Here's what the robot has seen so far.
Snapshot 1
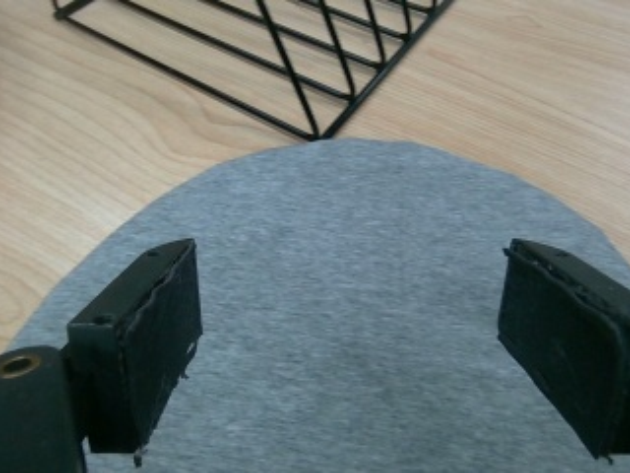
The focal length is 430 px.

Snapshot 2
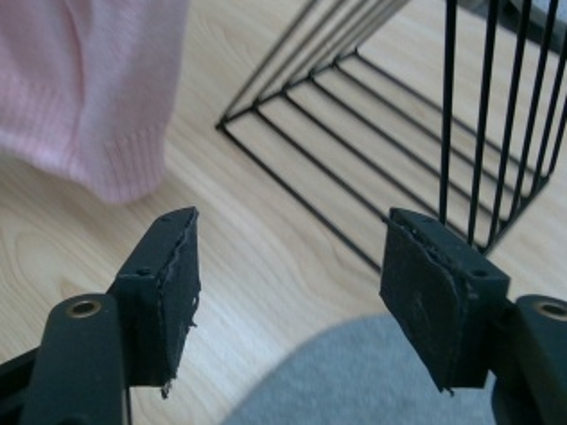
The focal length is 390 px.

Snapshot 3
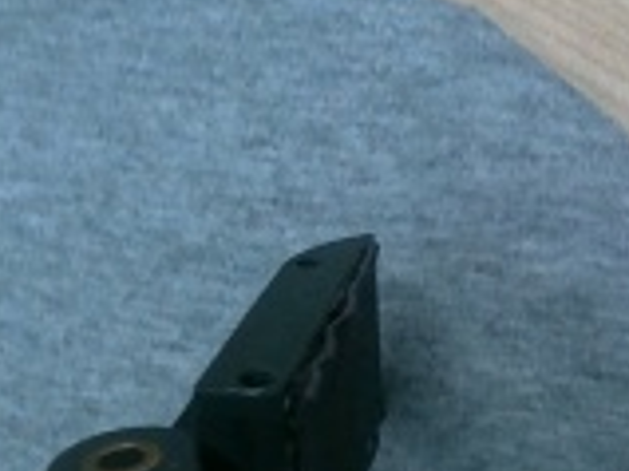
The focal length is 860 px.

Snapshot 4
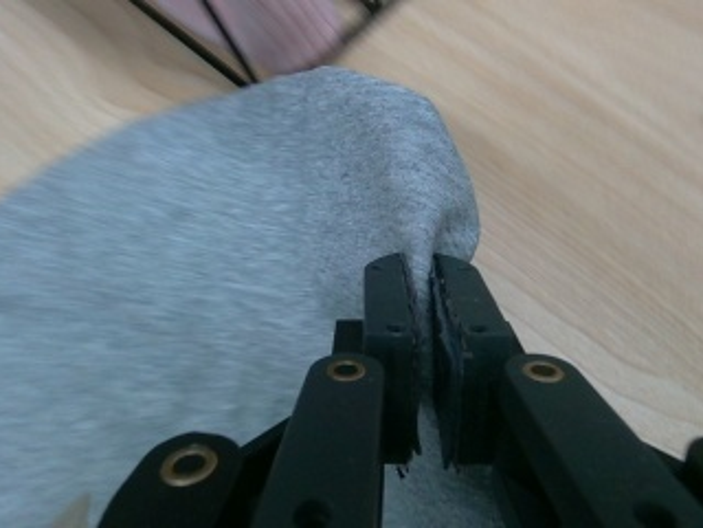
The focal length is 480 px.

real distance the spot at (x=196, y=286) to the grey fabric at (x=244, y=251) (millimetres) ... 19
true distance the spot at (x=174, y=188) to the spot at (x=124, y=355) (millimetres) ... 59
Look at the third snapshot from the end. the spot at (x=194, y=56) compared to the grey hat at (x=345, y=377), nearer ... grey hat at (x=345, y=377)
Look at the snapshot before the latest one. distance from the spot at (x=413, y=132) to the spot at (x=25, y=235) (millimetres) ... 54
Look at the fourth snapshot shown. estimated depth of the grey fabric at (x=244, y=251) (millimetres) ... 162
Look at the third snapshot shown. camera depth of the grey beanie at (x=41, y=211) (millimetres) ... 126
